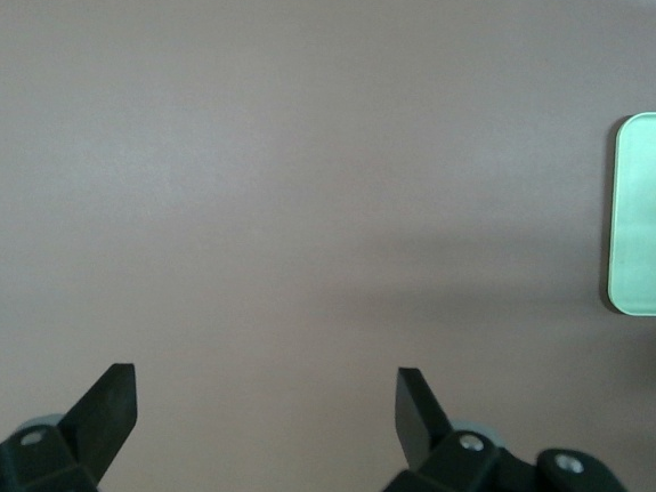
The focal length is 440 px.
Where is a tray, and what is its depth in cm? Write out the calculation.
Pixel: (632, 214)
Opposite edges: (629, 117), (629, 314)
Size in the image = 314 - 117 = 197 px
Physical size ≈ 26.0 cm
Depth = focal length * physical size / size in the image = 440 * 26.0 / 197 = 58.1 cm
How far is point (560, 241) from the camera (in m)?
0.588
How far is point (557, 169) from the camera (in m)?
0.584
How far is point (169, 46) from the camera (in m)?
0.590
